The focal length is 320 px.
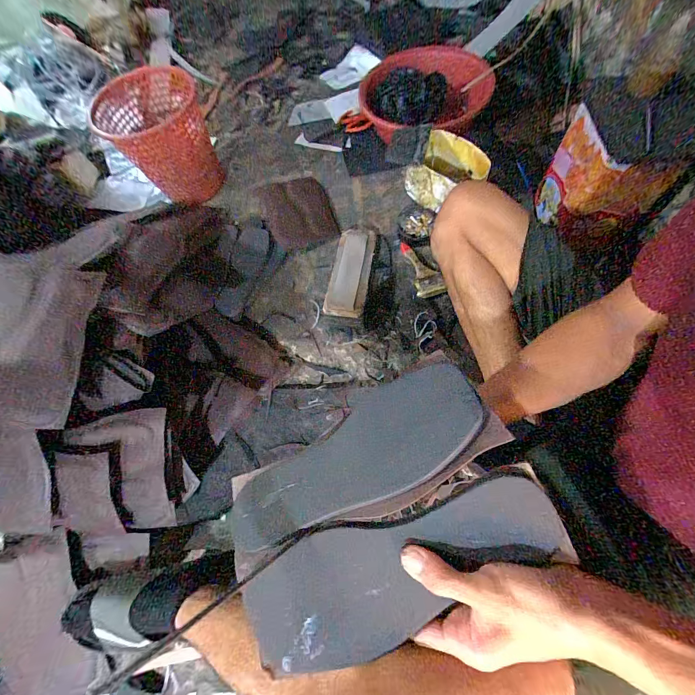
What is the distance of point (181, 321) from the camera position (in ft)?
2.123

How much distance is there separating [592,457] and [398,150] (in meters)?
0.765

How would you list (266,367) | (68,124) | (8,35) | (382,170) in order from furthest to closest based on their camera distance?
(8,35) > (68,124) > (382,170) > (266,367)

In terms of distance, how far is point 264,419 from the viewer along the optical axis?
2.095 feet

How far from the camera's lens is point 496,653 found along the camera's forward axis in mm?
211

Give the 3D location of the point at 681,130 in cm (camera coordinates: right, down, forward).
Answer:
(50.9, -33.1, 48.5)

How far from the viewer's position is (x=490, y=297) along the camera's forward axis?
1.549 ft

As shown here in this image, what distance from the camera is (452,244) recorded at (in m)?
0.515

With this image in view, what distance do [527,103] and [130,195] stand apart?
1.209 m

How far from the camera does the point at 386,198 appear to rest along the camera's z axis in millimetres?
832

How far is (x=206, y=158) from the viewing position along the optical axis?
803mm

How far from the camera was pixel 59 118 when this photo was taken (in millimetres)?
1155

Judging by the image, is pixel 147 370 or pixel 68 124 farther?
pixel 68 124

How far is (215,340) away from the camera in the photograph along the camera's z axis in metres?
0.671

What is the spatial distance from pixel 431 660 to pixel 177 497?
47.4cm

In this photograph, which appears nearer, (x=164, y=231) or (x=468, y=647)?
(x=468, y=647)

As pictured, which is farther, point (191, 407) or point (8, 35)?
point (8, 35)

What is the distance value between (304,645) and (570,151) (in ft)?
2.756

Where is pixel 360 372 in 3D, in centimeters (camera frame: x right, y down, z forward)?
(2.8, 5.2, 67.4)

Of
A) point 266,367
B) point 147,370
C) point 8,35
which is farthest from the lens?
point 8,35

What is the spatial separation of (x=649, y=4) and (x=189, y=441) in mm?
1253

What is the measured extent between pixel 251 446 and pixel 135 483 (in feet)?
0.624

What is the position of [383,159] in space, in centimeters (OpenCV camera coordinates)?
(9.1, -47.7, 80.6)
